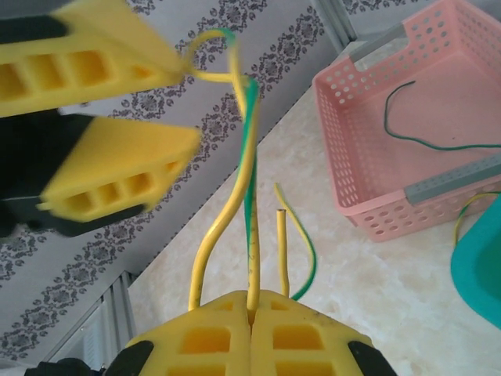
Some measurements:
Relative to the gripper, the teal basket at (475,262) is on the right.
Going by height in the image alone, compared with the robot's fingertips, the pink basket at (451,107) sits higher.
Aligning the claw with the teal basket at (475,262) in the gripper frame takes 14 cm to the right and 5 cm down.
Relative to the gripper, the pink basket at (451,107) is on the right.
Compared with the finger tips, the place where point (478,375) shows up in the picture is lower.
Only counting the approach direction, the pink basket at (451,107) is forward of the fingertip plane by 33 cm.
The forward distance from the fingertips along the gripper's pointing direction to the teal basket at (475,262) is 8 cm.
